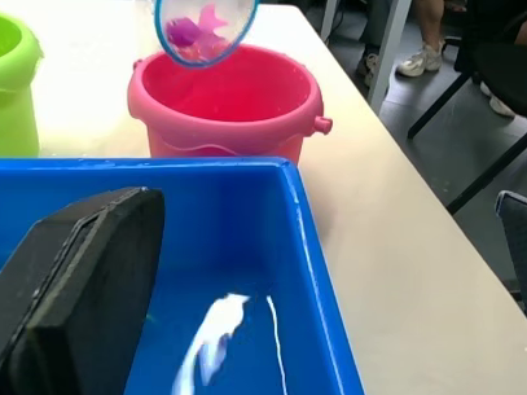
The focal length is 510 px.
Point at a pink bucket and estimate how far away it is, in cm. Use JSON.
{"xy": [279, 104], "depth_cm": 33.6}
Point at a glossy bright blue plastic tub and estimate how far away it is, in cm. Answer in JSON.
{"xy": [241, 236], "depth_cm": 25.6}
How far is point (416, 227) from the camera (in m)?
0.35
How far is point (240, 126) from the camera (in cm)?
26.2
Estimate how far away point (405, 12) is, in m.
1.29
